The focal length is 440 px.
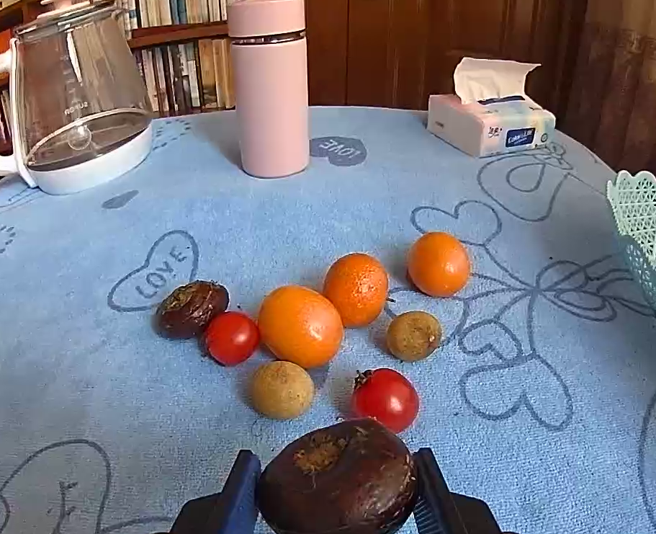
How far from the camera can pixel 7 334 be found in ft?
0.77

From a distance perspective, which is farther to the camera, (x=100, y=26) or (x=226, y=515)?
(x=100, y=26)

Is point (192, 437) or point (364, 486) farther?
point (192, 437)

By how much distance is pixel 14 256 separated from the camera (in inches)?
11.76

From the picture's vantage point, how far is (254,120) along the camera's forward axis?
369mm

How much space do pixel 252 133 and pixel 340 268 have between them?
0.20 metres

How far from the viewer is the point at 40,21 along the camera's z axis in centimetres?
31.1

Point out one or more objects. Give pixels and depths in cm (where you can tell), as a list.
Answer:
- glass kettle (73,96)
- tissue pack (491,125): 42.5 cm
- dark brown round fruit (338,486): 8.9 cm
- pink tumbler (268,89): 35.1 cm

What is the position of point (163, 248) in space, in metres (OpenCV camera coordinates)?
(-0.118, -0.016, 0.305)

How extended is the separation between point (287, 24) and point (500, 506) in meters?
0.35

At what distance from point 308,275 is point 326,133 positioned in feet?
0.83

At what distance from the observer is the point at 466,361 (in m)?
0.22

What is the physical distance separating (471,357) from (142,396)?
17.4 cm

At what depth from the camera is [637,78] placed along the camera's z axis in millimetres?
740

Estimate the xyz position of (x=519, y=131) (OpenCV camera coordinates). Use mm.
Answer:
(210, -159, 448)

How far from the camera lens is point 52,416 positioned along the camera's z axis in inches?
7.43

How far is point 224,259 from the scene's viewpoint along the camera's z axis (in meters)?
0.29

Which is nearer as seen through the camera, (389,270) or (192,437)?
(192,437)
